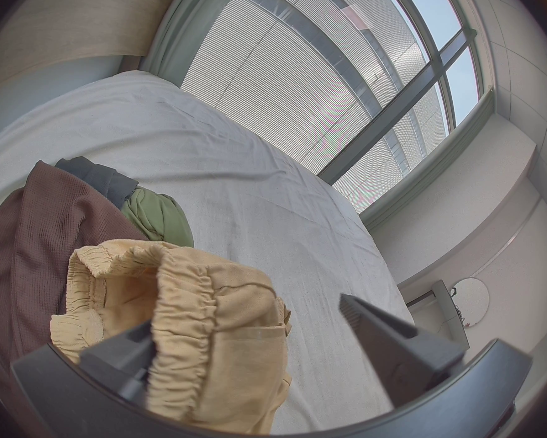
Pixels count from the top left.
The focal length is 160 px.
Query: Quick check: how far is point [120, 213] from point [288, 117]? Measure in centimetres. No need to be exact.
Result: 118 cm
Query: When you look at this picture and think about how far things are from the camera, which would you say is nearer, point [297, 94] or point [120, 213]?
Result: Point [120, 213]
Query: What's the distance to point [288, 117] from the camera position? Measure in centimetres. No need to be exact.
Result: 104 cm
